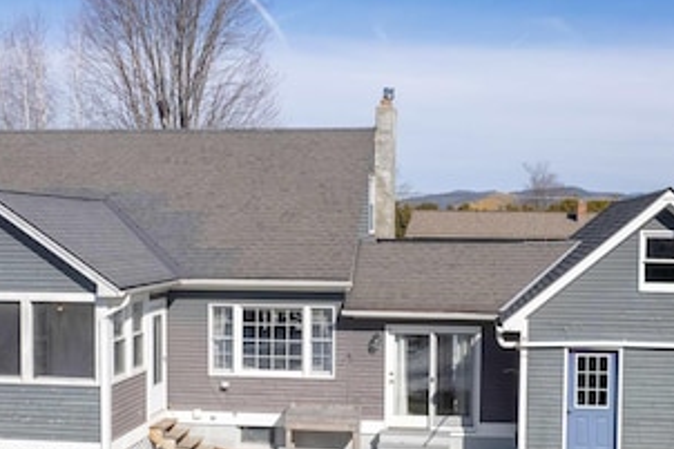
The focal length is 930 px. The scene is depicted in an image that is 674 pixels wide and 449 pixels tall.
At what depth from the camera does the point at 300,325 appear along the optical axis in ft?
61.2

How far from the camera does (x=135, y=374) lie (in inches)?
673

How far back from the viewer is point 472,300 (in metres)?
18.1

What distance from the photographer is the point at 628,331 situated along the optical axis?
1585 centimetres

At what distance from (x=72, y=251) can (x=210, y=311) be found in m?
3.75

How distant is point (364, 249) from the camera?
66.0 ft

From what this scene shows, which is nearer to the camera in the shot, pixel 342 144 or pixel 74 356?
pixel 74 356

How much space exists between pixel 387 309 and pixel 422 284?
1.14 metres

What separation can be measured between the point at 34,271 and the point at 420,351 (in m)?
7.43

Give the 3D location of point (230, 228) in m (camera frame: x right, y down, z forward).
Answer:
(-2.27, 0.11, 20.02)

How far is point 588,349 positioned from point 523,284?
2826 millimetres

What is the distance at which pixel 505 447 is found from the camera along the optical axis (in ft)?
58.3

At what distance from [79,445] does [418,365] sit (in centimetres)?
661

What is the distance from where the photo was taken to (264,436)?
61.4 ft

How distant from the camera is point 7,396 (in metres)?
16.1

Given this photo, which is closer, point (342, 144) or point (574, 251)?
point (574, 251)

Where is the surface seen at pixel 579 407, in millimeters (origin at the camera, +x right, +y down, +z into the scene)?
(4206, 3185, 16049)

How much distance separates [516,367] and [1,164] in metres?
13.5

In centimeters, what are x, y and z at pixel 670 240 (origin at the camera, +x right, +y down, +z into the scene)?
(568, 28, 1594)

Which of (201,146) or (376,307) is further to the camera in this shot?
(201,146)

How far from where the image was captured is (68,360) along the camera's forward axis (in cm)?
1622
